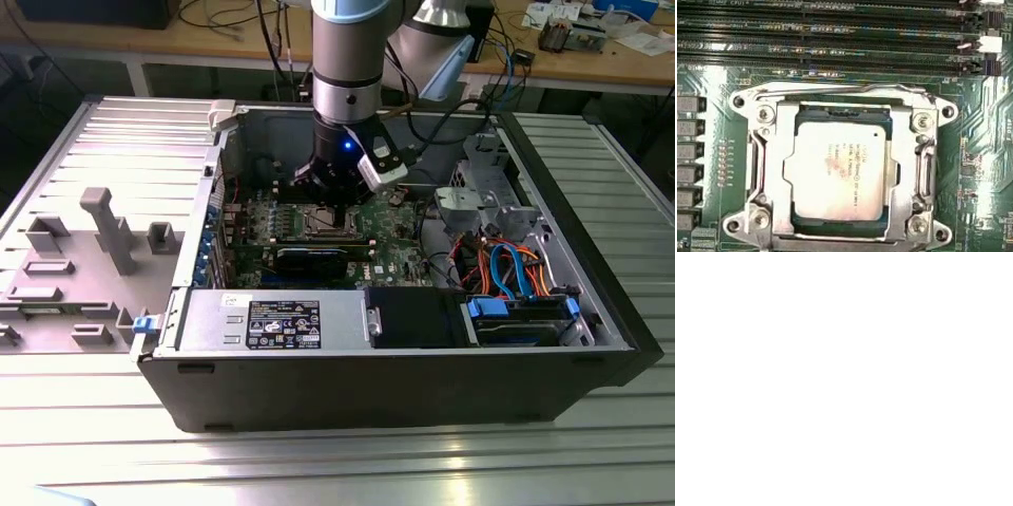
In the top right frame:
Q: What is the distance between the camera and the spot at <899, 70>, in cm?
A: Around 19.3 centimeters.
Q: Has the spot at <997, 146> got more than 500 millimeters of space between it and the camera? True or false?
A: false
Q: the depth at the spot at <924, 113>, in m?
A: It's 0.190 meters away.
